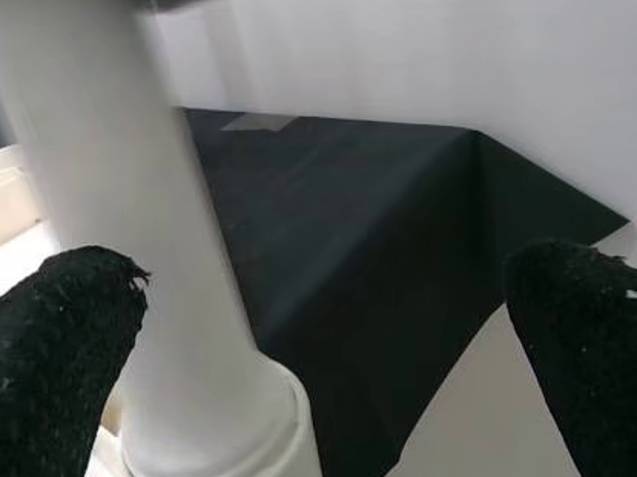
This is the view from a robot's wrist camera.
Prompt: Find the real distance, not the image one, between the surface at x=366, y=244 and the surface at x=270, y=177. No need to be exact.
Response: 130 mm.

Prompt: how far apart the surface at x=379, y=152 and the surface at x=327, y=246
No need to be exact.
Response: 130 mm.

Prompt: the surface at x=603, y=128 further than 200 mm from cam
(Y/N)
Response: Y.

Prompt: What's the camera-distance offset of the surface at x=270, y=177 beyond the surface at x=366, y=244? No need to be exact.
Response: 96 mm.

